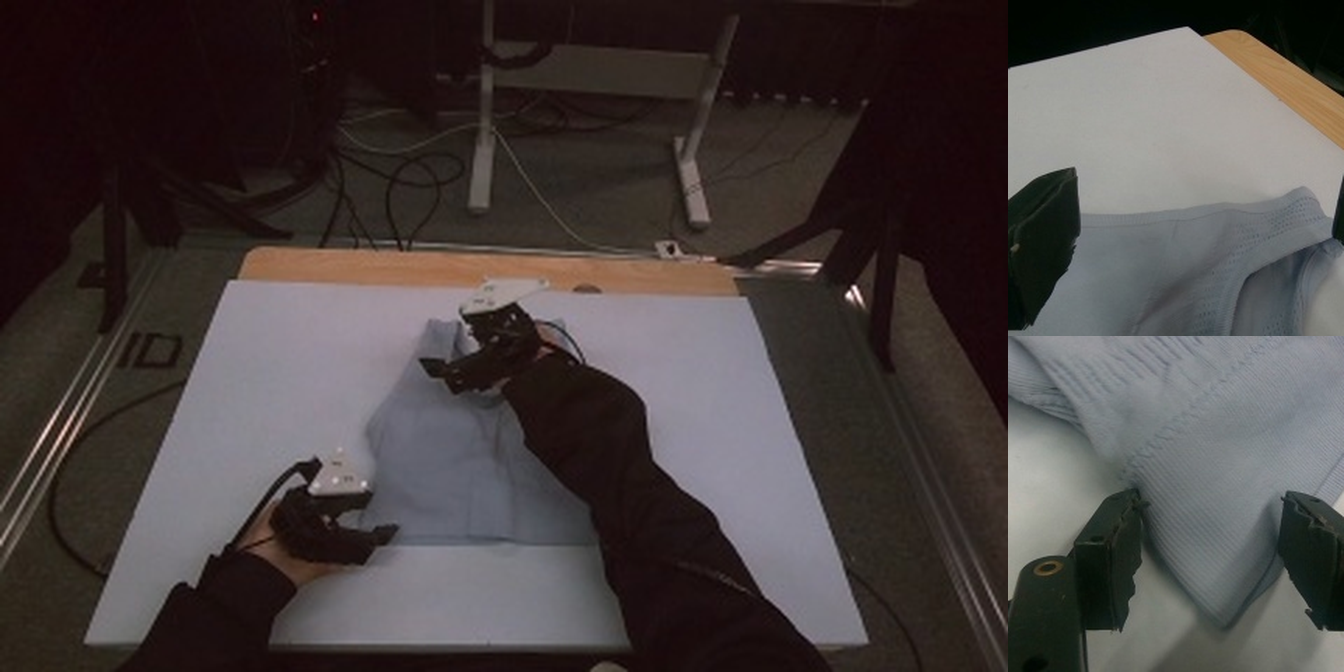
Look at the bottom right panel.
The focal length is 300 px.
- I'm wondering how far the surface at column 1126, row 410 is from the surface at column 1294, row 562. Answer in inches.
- About 2.7 in.
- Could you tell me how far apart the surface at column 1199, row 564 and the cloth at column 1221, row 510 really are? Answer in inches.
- About 0.7 in.
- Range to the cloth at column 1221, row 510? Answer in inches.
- About 3.5 in.
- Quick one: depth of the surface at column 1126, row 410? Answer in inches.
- About 3.8 in.
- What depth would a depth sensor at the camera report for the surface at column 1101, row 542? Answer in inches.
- About 2.6 in.
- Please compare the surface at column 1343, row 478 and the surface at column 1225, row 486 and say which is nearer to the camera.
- The surface at column 1225, row 486.
